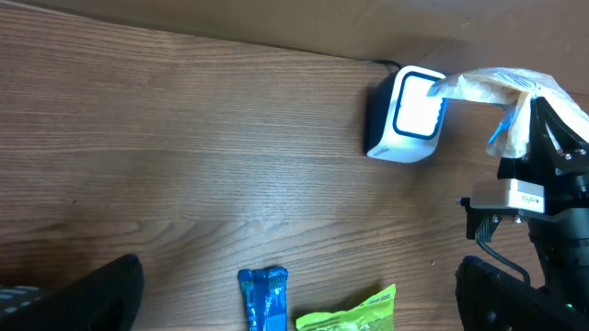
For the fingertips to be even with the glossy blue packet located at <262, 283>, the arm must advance 7.7 inches.
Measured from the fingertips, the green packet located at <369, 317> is 13.9 inches away.
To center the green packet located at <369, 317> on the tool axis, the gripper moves 3.7 inches right and 11.0 inches down.
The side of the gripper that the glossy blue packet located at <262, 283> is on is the left.
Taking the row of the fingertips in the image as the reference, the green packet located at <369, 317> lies below it.
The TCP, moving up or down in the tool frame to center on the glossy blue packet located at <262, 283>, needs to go 8.6 inches down.
